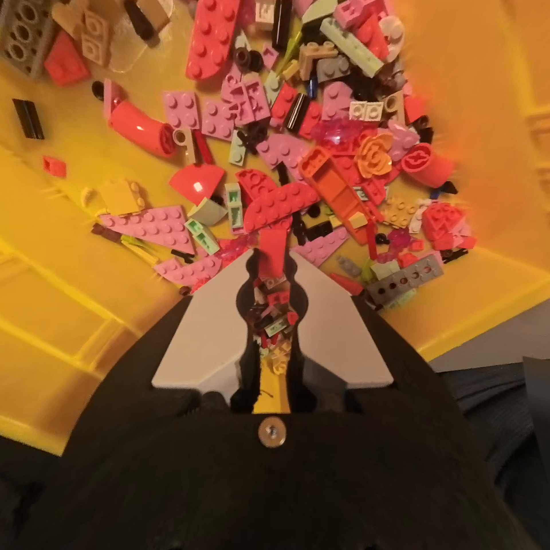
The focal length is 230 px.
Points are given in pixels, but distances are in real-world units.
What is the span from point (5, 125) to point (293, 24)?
0.151 meters

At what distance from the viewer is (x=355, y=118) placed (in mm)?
118

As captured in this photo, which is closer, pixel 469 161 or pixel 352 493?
pixel 352 493

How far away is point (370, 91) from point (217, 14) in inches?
3.04

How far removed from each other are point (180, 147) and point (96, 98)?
4.3 cm

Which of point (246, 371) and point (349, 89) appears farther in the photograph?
point (349, 89)

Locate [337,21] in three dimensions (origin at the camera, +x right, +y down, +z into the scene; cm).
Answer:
(2.8, -11.4, 10.4)

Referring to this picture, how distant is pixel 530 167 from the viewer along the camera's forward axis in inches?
3.99

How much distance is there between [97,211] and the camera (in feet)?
0.459

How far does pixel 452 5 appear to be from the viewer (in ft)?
0.280

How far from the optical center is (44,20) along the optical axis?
0.100 meters

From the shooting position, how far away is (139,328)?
0.127 m

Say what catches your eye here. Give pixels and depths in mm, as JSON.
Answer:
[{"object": "coral-red rounded studded plate", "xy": [280, 205], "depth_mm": 137}, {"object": "yellow plastic bin", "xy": [74, 297], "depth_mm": 108}]

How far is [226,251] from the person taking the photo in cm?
15.0

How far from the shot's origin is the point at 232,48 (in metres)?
0.109

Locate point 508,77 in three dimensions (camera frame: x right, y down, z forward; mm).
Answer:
(87, -74, 86)

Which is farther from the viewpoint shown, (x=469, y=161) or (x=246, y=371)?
(x=469, y=161)

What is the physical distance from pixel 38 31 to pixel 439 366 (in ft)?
1.177
